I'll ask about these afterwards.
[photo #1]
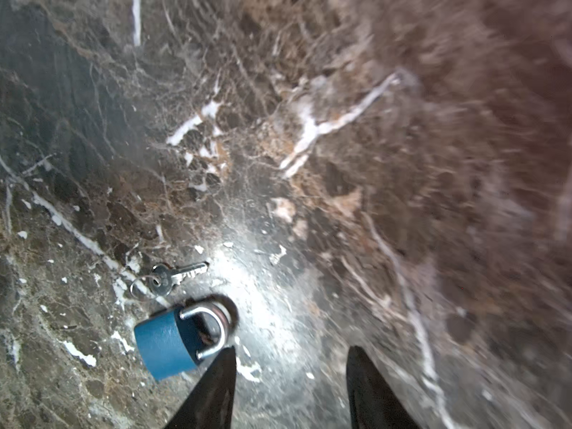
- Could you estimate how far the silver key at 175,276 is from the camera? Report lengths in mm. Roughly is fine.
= 154
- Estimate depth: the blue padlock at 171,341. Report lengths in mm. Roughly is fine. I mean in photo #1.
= 146
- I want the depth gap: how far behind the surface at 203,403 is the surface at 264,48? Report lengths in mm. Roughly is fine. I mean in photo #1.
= 67
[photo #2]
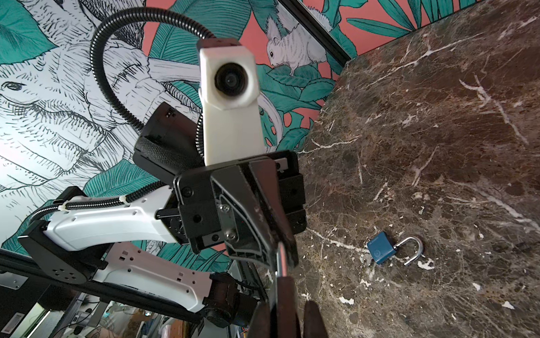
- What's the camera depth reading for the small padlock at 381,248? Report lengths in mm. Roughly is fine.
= 335
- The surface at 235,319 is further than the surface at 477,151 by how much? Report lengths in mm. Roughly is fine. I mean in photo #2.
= 188
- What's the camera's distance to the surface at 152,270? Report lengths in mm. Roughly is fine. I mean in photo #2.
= 423
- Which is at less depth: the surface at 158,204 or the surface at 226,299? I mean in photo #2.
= surface at 158,204
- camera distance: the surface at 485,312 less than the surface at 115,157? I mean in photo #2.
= Yes.
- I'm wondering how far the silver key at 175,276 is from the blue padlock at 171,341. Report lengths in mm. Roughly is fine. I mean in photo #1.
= 37
